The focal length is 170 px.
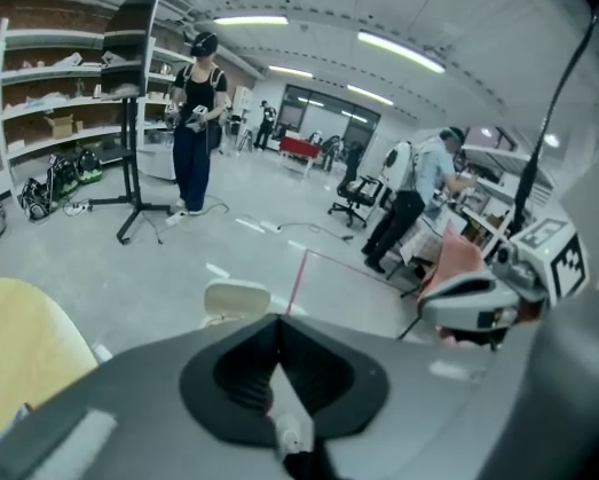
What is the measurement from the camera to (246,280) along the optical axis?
1.169 metres

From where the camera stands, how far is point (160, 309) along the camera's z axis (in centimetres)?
75.4

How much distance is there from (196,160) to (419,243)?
85.78 inches

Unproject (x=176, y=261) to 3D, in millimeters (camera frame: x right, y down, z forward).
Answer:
(-855, 167, 1031)

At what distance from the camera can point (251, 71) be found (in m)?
3.807

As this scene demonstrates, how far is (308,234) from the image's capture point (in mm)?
1972

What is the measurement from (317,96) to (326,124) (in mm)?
964

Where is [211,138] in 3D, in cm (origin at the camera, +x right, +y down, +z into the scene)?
(-76.1, -90.6, 125.0)

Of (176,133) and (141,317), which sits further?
(176,133)

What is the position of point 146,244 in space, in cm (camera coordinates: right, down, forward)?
(-114.8, 5.2, 100.3)

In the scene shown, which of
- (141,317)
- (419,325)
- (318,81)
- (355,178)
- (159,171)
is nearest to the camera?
(141,317)

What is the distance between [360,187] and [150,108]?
3.915 m

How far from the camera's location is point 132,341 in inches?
21.98

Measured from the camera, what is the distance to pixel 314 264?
159.2 cm

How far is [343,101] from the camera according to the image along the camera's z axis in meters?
4.626

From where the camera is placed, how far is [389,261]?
85.59 inches

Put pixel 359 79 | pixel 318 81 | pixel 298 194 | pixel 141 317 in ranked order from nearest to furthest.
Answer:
pixel 141 317
pixel 298 194
pixel 359 79
pixel 318 81

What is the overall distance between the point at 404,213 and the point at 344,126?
4.988 metres

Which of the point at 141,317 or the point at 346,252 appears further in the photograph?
the point at 346,252

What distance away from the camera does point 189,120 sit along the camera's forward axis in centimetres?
95.1

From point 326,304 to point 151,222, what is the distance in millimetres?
1623

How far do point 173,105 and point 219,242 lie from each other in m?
1.181
